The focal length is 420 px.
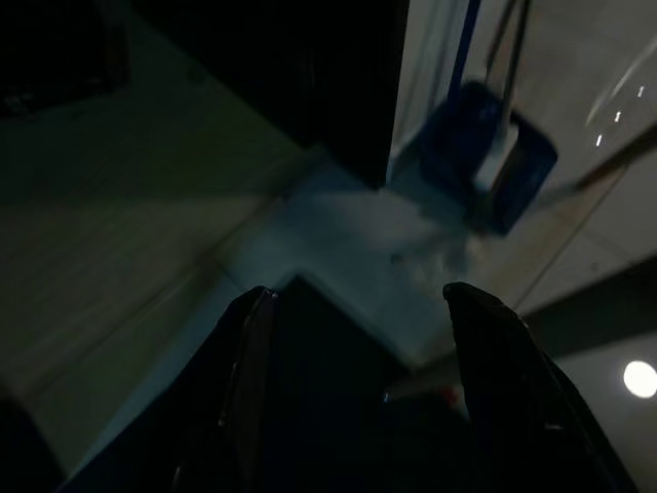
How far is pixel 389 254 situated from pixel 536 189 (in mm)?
335

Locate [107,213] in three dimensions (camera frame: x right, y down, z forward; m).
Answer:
(-0.516, -0.062, 0.958)

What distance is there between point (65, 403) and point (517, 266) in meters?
0.932

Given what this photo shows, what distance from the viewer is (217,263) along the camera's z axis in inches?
34.95

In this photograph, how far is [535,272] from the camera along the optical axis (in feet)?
2.765

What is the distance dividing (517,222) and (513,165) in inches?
4.81

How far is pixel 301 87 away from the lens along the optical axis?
0.970 metres

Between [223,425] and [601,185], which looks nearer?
[223,425]

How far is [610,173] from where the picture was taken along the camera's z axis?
3.074ft

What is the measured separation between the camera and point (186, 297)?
860mm

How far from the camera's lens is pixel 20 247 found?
925mm

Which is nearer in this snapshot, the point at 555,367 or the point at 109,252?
the point at 555,367

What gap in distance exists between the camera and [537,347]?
0.078m

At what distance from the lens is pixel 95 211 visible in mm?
962

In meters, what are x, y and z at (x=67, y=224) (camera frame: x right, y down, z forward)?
(-0.602, -0.036, 0.948)

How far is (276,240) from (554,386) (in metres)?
0.848

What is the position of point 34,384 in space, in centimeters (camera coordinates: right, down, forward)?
(-58.3, 28.3, 81.5)

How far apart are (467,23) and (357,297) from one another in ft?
1.917

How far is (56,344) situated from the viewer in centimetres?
83.9

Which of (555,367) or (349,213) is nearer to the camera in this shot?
(555,367)

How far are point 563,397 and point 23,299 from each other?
1065mm
